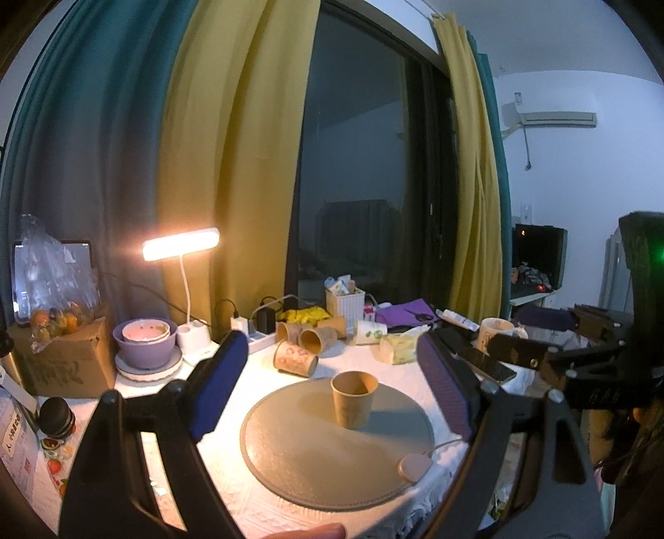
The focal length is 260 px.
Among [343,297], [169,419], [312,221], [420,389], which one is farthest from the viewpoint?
[312,221]

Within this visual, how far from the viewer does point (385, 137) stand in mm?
1077

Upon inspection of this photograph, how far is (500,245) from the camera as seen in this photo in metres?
1.109

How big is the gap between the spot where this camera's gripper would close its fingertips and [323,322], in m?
0.589

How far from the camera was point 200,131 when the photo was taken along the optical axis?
18.22 inches

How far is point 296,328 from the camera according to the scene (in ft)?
2.121

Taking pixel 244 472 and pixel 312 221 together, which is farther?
pixel 312 221

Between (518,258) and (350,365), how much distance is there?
1.732 meters

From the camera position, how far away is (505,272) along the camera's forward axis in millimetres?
1101

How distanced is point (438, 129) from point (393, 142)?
33.3 cm

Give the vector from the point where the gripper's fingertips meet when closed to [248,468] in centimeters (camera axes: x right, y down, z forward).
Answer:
(-11.3, 24.2, 12.5)

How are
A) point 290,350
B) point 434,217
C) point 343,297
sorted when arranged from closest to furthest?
point 290,350 → point 343,297 → point 434,217

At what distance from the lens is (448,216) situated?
1.219 metres

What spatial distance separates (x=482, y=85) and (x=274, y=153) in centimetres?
140.4

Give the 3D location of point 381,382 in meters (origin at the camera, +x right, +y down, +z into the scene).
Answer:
(0.107, 0.244, 0.496)

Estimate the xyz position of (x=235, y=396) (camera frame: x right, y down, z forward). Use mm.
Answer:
(-187, 250, 426)

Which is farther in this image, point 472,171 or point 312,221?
point 472,171

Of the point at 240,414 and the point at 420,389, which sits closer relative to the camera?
the point at 240,414

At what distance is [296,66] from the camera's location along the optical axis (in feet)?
1.777

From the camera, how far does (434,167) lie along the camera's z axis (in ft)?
3.949

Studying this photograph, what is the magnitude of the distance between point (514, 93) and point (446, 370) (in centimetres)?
288.8

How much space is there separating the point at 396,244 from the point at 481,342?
0.754 m

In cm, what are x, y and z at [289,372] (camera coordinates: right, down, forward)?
(-9.3, 23.5, 53.5)

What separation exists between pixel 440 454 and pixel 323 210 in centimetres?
79.8

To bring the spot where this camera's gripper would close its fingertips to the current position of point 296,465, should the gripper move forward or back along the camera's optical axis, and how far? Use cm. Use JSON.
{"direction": "forward", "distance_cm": 14.3}

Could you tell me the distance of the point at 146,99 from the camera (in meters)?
0.364

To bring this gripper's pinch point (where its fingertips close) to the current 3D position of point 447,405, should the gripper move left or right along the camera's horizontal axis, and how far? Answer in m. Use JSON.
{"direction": "right", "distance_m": 0.045}
